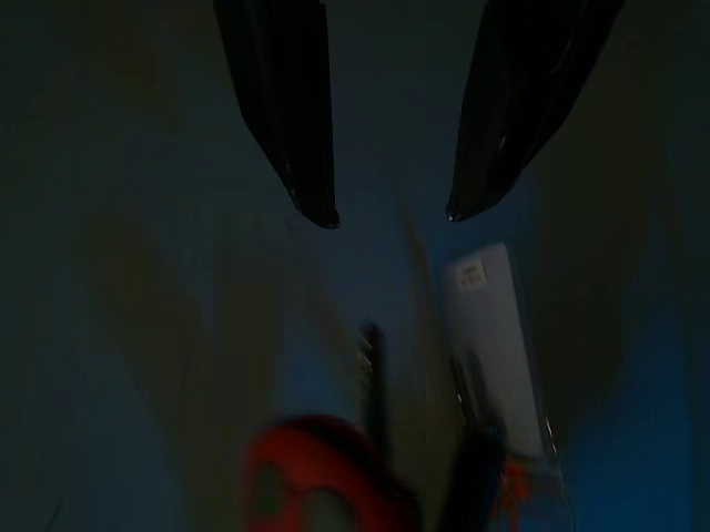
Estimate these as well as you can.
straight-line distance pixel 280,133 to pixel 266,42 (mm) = 16
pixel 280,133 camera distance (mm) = 76
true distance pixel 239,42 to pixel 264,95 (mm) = 8
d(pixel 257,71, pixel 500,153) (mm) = 45
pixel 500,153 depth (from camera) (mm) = 81
